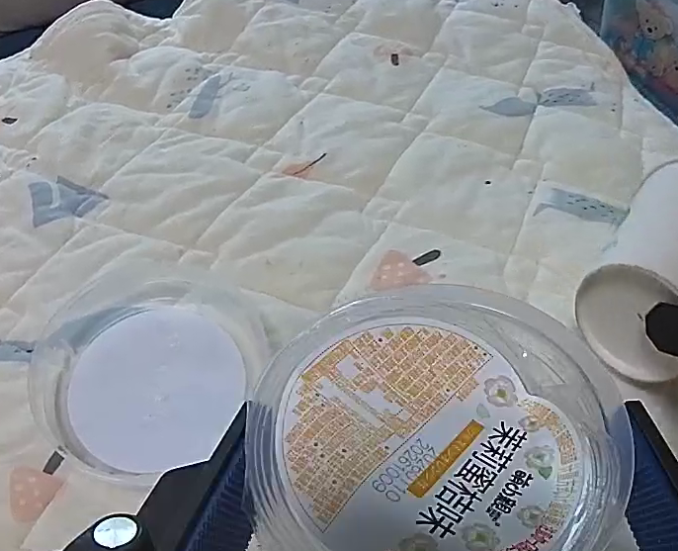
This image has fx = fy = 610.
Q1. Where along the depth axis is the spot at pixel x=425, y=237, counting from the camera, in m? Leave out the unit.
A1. 0.285

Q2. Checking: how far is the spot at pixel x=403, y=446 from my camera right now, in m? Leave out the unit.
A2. 0.105

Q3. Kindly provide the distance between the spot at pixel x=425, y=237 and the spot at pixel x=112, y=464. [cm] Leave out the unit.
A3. 17.2

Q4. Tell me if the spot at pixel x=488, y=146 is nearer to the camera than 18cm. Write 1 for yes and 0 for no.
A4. 0

